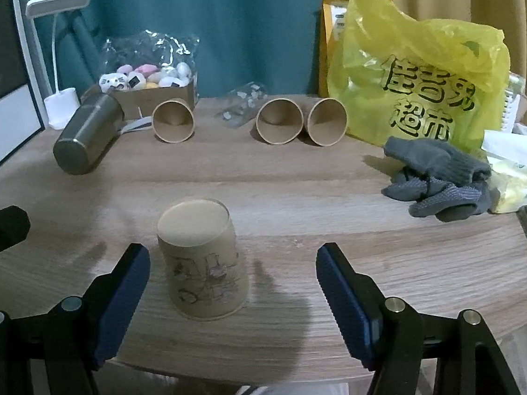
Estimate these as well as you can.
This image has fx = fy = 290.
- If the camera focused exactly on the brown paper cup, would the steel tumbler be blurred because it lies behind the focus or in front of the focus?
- behind the focus
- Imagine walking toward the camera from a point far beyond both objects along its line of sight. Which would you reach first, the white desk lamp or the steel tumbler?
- the white desk lamp
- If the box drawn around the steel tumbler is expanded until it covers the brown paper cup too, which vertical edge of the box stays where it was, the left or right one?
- left
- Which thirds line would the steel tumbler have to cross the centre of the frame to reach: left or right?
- right
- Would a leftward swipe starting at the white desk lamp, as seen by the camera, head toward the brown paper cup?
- no
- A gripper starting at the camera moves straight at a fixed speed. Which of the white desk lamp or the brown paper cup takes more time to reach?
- the white desk lamp
